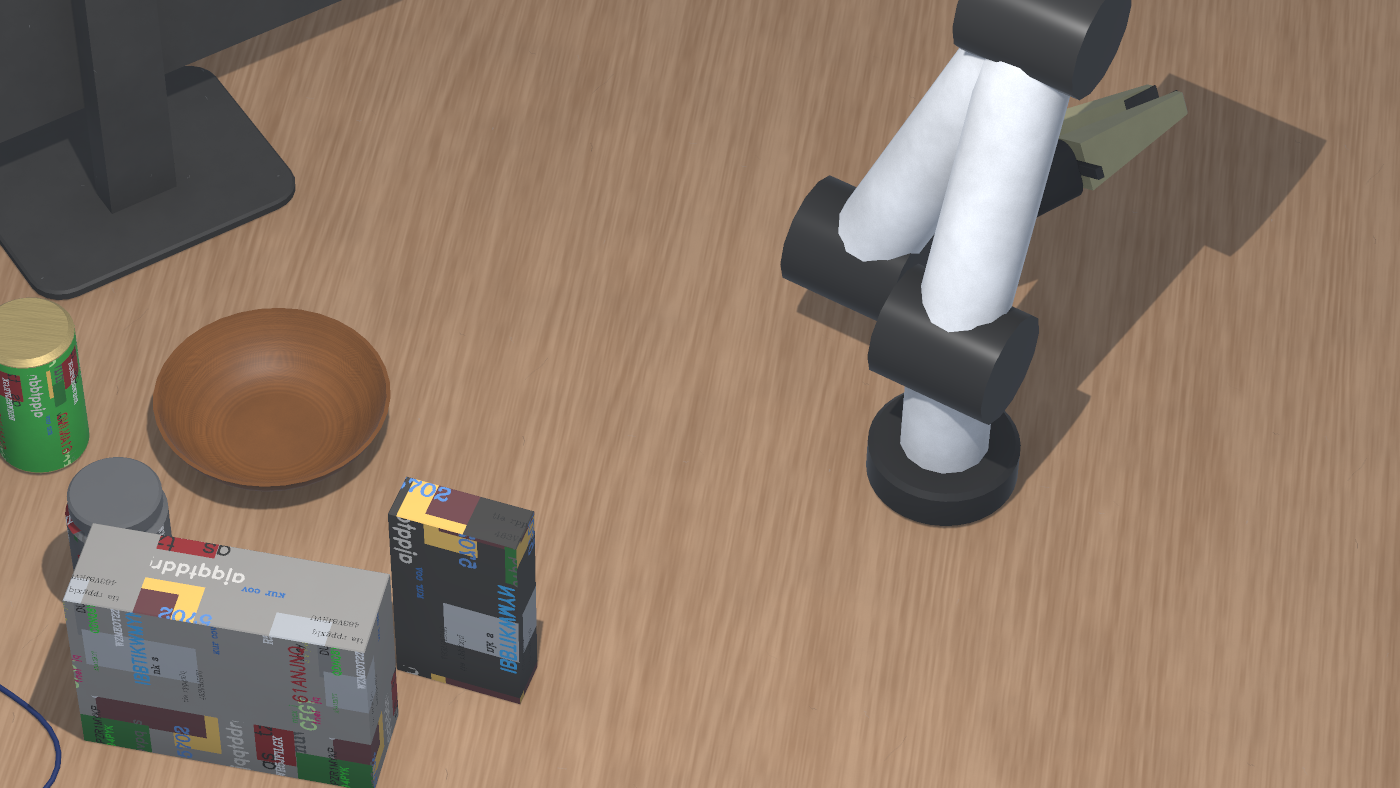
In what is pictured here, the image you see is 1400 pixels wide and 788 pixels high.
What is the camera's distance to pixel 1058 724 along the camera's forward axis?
289.3 centimetres

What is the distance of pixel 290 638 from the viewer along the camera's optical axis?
2735 mm

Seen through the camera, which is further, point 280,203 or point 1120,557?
point 280,203

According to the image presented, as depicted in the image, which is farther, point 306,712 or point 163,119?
point 163,119

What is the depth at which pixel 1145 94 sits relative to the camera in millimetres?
3160

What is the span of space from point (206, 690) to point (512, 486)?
1.067ft

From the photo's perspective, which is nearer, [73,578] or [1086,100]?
[73,578]

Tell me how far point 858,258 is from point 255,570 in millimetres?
513

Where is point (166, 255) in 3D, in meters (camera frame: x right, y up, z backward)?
(-0.399, 0.104, -3.160)

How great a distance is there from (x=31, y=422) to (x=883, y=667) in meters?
0.624

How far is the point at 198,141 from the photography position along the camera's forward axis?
323.1cm

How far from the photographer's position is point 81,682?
2.818 metres

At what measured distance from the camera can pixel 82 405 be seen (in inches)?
118.33

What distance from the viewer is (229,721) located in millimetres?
2817

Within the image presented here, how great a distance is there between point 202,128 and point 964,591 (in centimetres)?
71.6

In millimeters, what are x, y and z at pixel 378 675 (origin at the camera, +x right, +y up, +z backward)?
(-212, -186, -2791)

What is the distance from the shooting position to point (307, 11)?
3193mm

